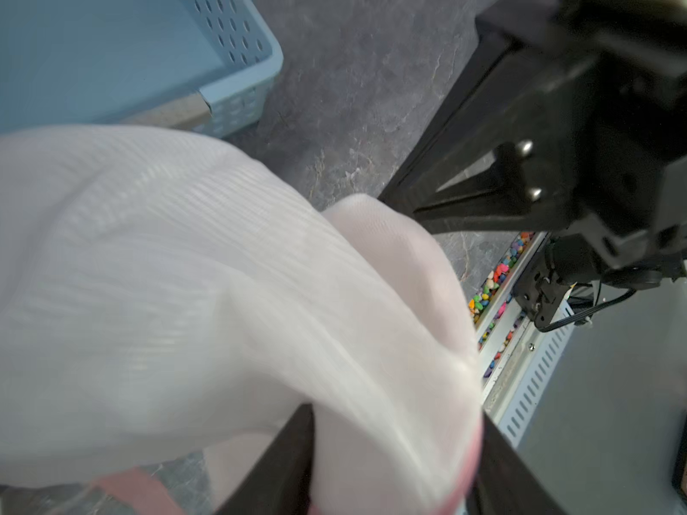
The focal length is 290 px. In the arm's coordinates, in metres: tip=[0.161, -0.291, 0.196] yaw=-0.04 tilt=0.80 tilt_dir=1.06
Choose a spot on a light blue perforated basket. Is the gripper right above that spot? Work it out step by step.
Light blue perforated basket: at (167, 63)
Going straight down, the gripper lands at: (296, 359)
Gap right in the image ≈ -0.123 m
Gap up in the image ≈ 0.231 m
Image right, in the arm's axes = (cos(yaw), sin(yaw)) = (cos(-0.04), sin(-0.04)) = (0.999, -0.040)
Image up, in the arm's axes = (-sin(yaw), cos(yaw)) = (0.040, 0.999)
Move = gap right · image right + gap up · image up = -0.123 · (0.999, -0.040) + 0.231 · (0.040, 0.999) = (-0.114, 0.236) m
New position = tip + move = (0.161, -0.291) + (-0.114, 0.236) = (0.047, -0.055) m
Length of the move = √((-0.114)² + 0.236²) = 0.262 m
Lined up (within 0.02 m)? 0.262 ≥ 0.02, so no
